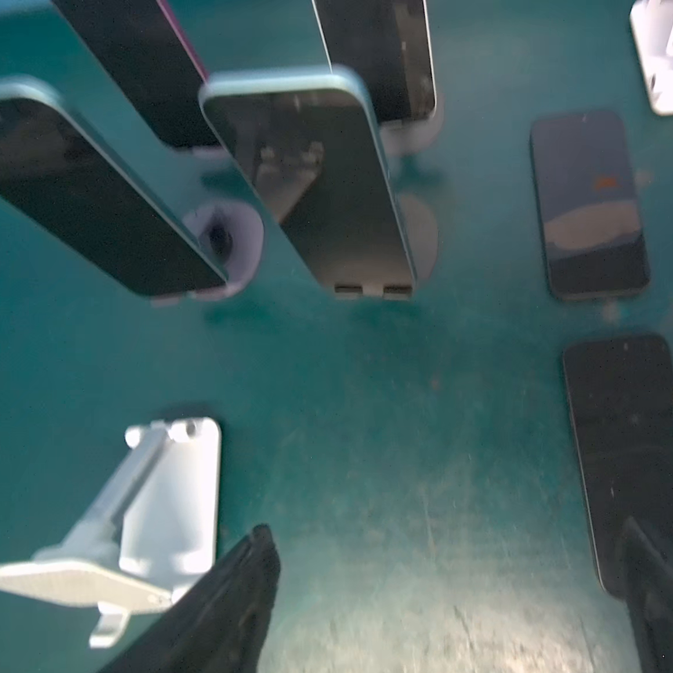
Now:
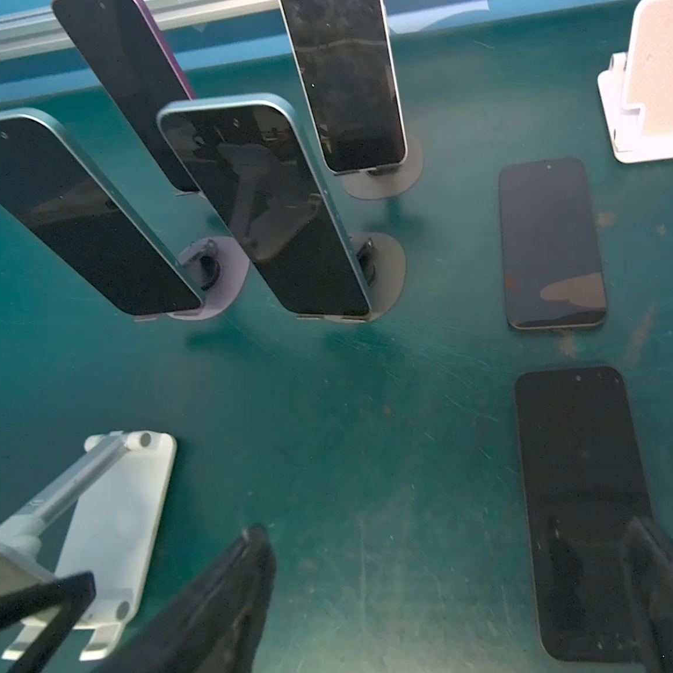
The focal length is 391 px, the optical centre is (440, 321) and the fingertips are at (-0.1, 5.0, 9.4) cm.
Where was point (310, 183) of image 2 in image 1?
[374, 165]
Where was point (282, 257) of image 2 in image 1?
[322, 235]
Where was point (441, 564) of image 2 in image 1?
[504, 524]
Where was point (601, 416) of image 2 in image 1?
[648, 383]
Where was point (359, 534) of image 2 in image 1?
[422, 502]
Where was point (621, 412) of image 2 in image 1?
[668, 378]
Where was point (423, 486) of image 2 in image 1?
[480, 455]
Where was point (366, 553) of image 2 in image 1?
[431, 519]
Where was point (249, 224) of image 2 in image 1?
[294, 205]
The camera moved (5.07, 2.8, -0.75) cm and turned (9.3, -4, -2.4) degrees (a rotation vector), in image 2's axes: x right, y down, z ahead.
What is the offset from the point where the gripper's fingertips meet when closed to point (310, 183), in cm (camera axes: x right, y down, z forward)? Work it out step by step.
Match in image 1: (374, 165)
Lens distortion: small
Corrected for the turn = (374, 165) rotated by (-9.3, 4, 2.4) degrees = (409, 234)
Shift in x = 409 − 310 = 99 px
Pixels from centre = 409 − 440 = -31 px
Depth = (focal length × move right − pixels from centre × move ahead) ÷ shift = (391 × 5.07 − (-31) × (-0.75)) ÷ 99 = (1982.37 − 23.25) ÷ 99 = 1959.12 ÷ 99 = 19.8 cm
Right of the camera ≈ -6.6 cm
Down from the camera ≈ -6.5 cm
From the fingertips = (right, down, depth) − fingertips = (-6.6, -6.5, 19.8) − (-0.1, 5.0, 9.4) = (-6.5, -11.5, 10.4) cm
Between the fingers? no
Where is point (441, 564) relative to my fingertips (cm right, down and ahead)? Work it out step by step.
Match in image 1: (504, 524)
Lens distortion: small
Corrected for the turn = (504, 524) rotated by (-9.3, 4, 2.4) degrees = (530, 620)
Shift in x = 530 − 441 = 89 px
Pixels from centre = 530 − 440 = 90 px
Depth = (focal length × move right − pixels from centre × move ahead) ÷ shift = (391 × 5.07 − 90 × (-0.75)) ÷ 89 = (1982.37 − (-67.5)) ÷ 89 = 2049.87 ÷ 89 = 23.0 cm
Right of the camera ≈ 0.1 cm
Down from the camera ≈ 13.5 cm
From the fingertips = (right, down, depth) − fingertips = (0.1, 13.5, 23.0) − (-0.1, 5.0, 9.4) = (0.2, 8.5, 13.6) cm
Between the fingers? no
